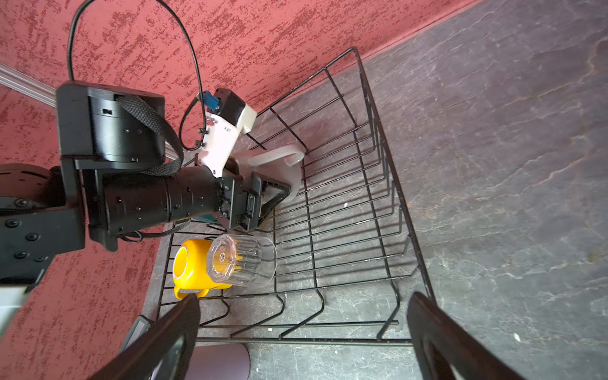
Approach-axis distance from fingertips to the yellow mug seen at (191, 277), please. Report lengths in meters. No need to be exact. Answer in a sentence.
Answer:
The yellow mug seen at (191, 277) lies ahead of the gripper tips, along the gripper axis, by 0.19 m.
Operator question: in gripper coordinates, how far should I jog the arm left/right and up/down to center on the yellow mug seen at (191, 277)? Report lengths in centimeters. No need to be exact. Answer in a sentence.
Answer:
The in-plane displacement from the gripper axis to the yellow mug seen at (191, 277) amounts to 18 cm to the left and 20 cm down.
